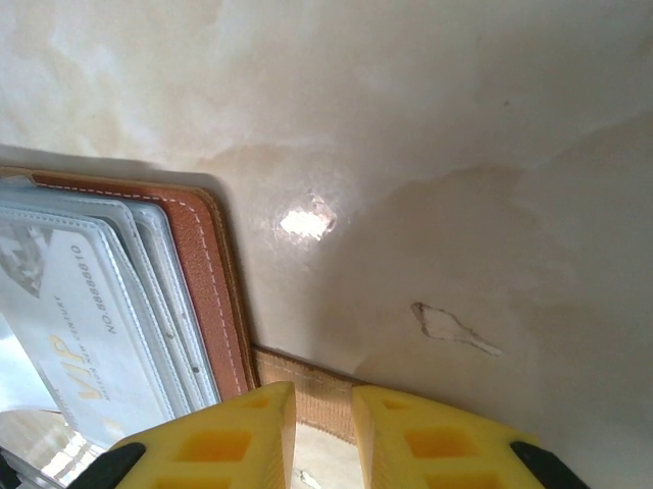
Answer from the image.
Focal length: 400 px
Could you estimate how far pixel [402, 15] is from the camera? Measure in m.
0.052 m
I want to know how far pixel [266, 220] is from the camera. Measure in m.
0.078 m
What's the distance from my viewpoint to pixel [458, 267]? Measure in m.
0.065 m
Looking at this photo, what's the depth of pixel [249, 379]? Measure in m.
0.100 m
